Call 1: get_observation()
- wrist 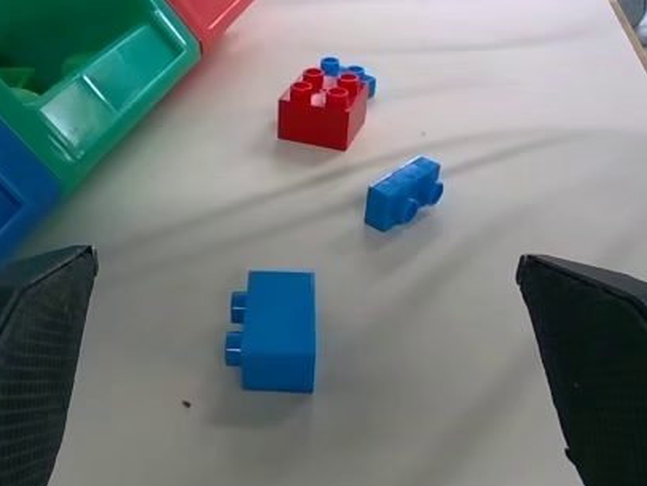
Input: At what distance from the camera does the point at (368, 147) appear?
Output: 27.0 cm
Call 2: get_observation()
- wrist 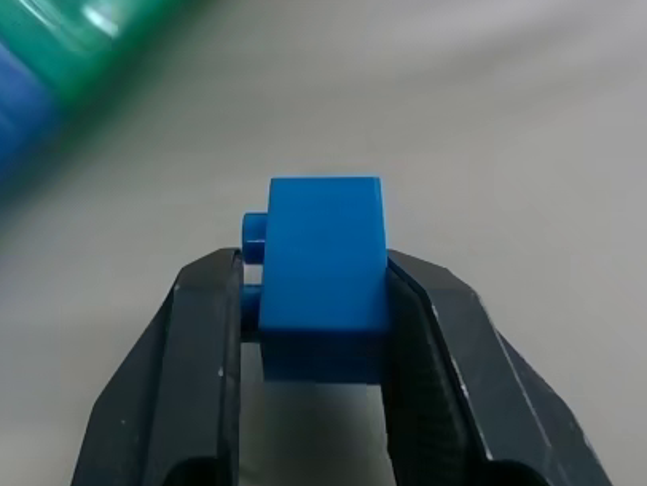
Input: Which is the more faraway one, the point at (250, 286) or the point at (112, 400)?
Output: the point at (250, 286)
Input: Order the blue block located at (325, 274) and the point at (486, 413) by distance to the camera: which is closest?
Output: the point at (486, 413)
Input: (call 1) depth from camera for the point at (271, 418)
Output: 15.7 cm
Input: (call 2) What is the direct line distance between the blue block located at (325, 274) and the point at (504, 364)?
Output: 2.9 cm
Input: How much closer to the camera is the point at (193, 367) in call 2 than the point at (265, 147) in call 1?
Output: 20.1 cm
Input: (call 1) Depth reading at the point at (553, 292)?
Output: 9.6 cm
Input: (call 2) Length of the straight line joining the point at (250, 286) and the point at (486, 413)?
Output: 3.9 cm
